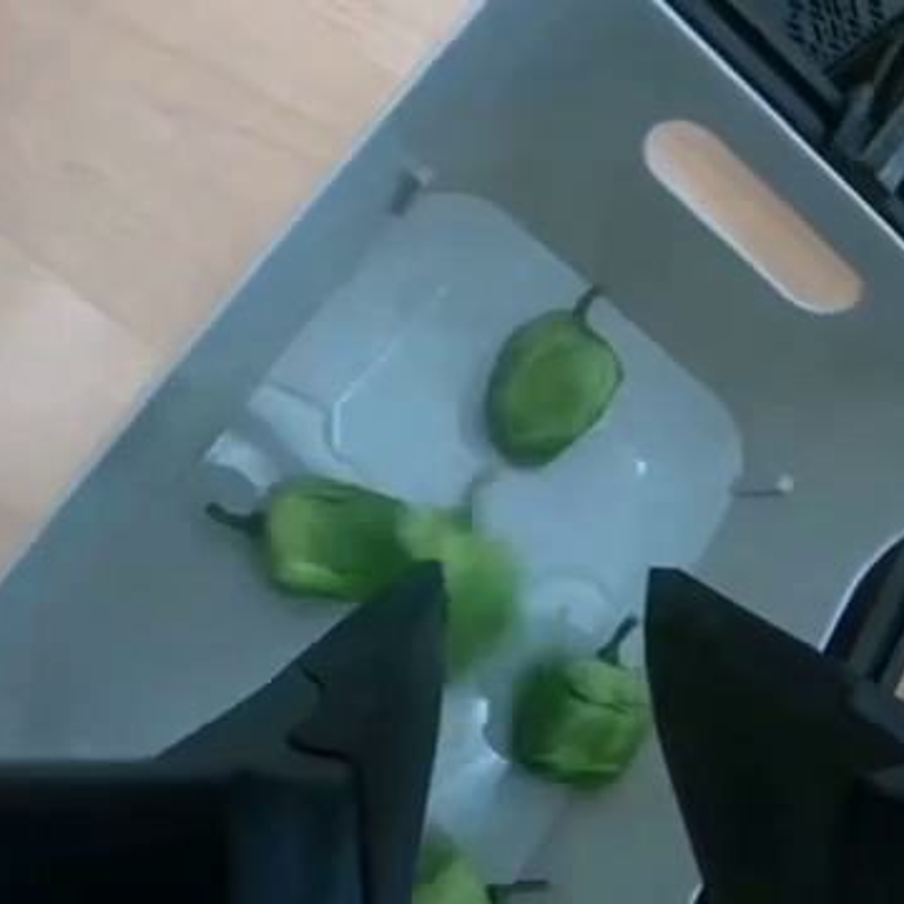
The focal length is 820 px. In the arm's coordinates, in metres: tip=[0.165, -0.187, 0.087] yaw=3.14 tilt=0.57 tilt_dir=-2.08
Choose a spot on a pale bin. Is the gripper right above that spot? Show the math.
Pale bin: pixel (850, 405)
Going straight down, the gripper lands at: (405, 582)
Gap right in the picture ≈ 0.096 m
Gap up in the picture ≈ 0.042 m
Picture right, in the arm's axes = (cos(yaw), sin(yaw)) = (cos(3.14), sin(3.14)) = (-1.000, 0.002)
Picture up, in the arm's axes = (-sin(yaw), cos(yaw)) = (-0.002, -1.000)
Move = gap right · picture right + gap up · picture up = 0.096 · (-1.000, 0.002) + 0.042 · (-0.002, -1.000) = (-0.096, -0.042) m
Target = tip + move = (0.165, -0.187) + (-0.096, -0.042) = (0.069, -0.229) m
Length of the move = √((-0.096)² + (-0.042)²) = 0.105 m
Lined up (within 0.02 m)? 0.105 ≥ 0.02, so no
